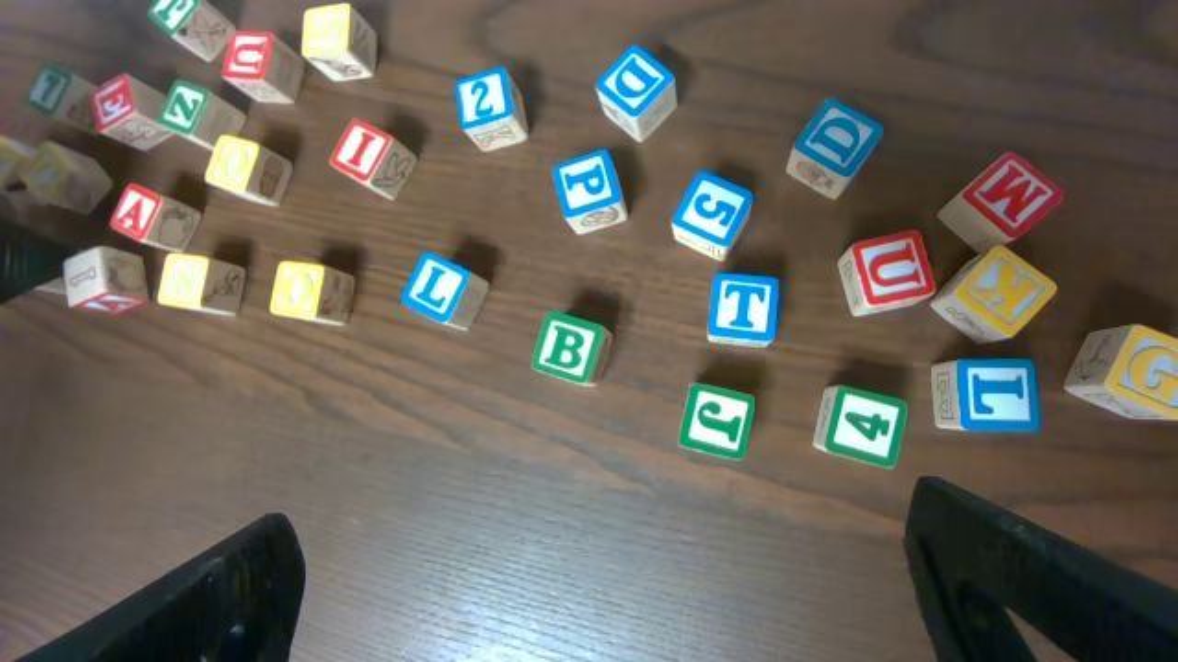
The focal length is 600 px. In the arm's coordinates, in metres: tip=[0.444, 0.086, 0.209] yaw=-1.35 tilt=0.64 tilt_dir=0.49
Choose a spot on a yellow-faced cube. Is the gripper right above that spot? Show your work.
Yellow-faced cube: pixel (313, 287)
Spot straight below the gripper: (664, 473)
Offset right in the image ≈ -0.185 m
Offset up in the image ≈ 0.095 m
Image right, in the arm's axes = (cos(yaw), sin(yaw)) = (cos(-1.35), sin(-1.35)) = (0.219, -0.976)
Image up, in the arm's axes = (-sin(yaw), cos(yaw)) = (0.976, 0.219)
Move = offset right × image right + offset up × image up = -0.185 × (0.219, -0.976) + 0.095 × (0.976, 0.219) = (0.052, 0.201) m
New position = tip + move = (0.444, 0.086) + (0.052, 0.201) = (0.496, 0.287) m
Distance to move = √(0.052² + 0.201²) = 0.208 m
Lined up (within 0.02 m)? 0.208 ≥ 0.02, so no
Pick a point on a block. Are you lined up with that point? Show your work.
Block: pixel (1000, 291)
Spot straight below the gripper: (664, 473)
Offset right in the image ≈ 0.147 m
Offset up in the image ≈ 0.081 m
Image right, in the arm's axes = (cos(yaw), sin(yaw)) = (cos(-1.35), sin(-1.35)) = (0.219, -0.976)
Image up, in the arm's axes = (-sin(yaw), cos(yaw)) = (0.976, 0.219)
Move = offset right × image right + offset up × image up = 0.147 × (0.219, -0.976) + 0.081 × (0.976, 0.219) = (0.111, -0.126) m
New position = tip + move = (0.444, 0.086) + (0.111, -0.126) = (0.555, -0.040) m
Distance to move = √(0.111² + (-0.126)²) = 0.168 m
Lined up (within 0.02 m)? 0.168 ≥ 0.02, so no
